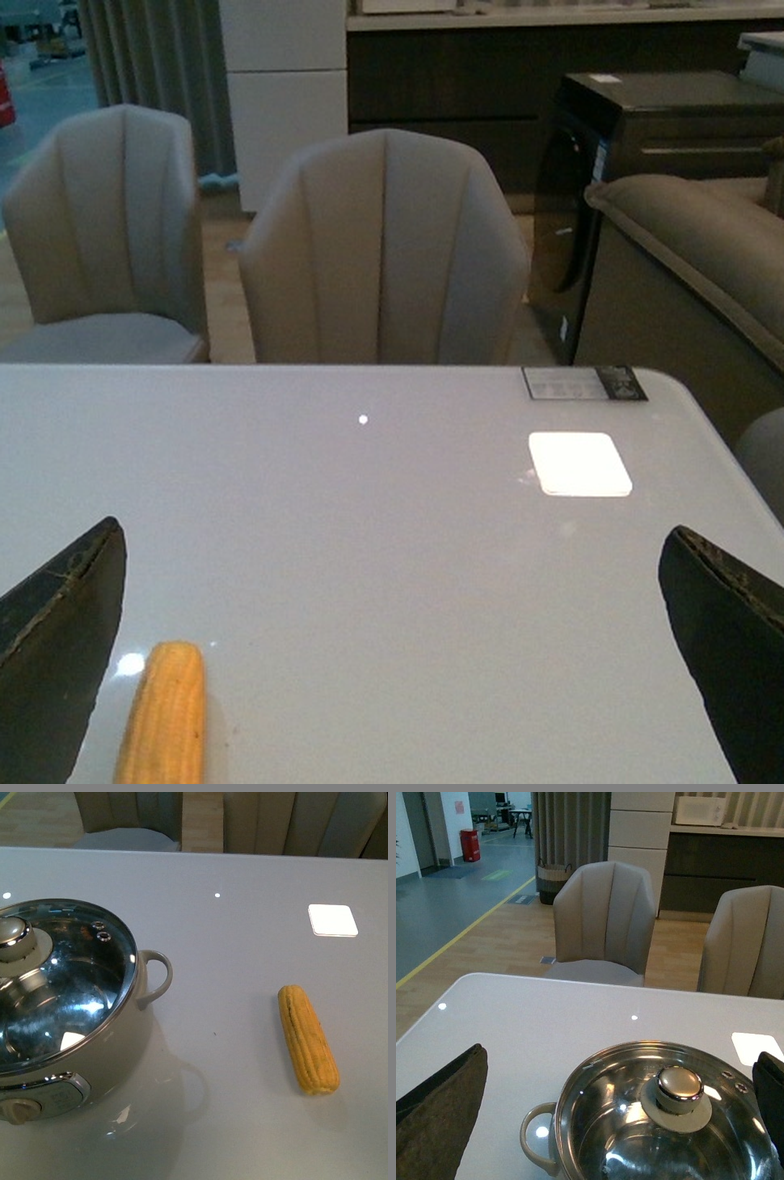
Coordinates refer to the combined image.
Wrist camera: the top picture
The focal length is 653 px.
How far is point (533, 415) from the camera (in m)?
0.748
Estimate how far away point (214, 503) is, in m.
0.624
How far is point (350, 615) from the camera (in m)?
0.508
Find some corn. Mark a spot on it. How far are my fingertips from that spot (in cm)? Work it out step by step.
Where the fingertips would meet: at (389, 546), depth: about 10.0 cm
Corn: at (163, 719), depth: about 37.8 cm
Forward = object depth - fingertip depth = 37.8 - 10.0 = 27.8 cm
Right of the fingertips: about -11.0 cm
Down from the fingertips: about 16.4 cm
Distance = sqrt(forward^2 + right^2 + down^2) = sqrt(27.8^2 + (-11.0)^2 + 16.4^2) = 34.1 cm
